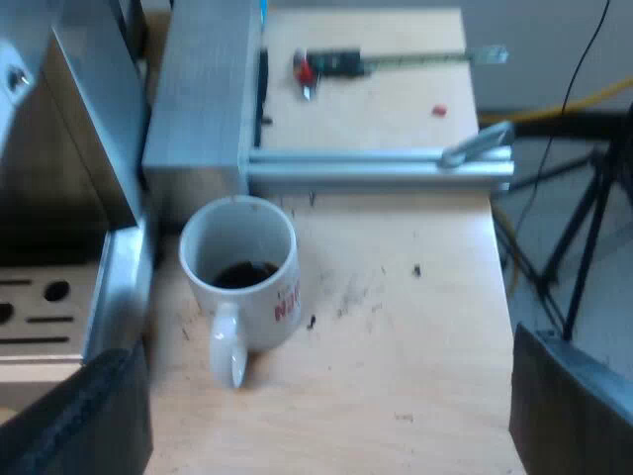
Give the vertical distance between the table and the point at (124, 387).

Its height is 36.0 cm.

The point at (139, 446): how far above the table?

Its height is 34.7 cm.

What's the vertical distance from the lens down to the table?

It's 44.8 cm up.

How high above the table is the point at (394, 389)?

It's 0.0 cm up.

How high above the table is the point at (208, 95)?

It's 7.7 cm up.

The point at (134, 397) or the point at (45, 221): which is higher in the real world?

It's the point at (134, 397).

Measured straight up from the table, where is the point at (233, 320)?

Its height is 8.0 cm.

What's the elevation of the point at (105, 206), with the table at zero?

It's 7.6 cm up.

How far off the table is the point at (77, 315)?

Its height is 5.8 cm.

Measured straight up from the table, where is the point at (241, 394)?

It's 0.0 cm up.

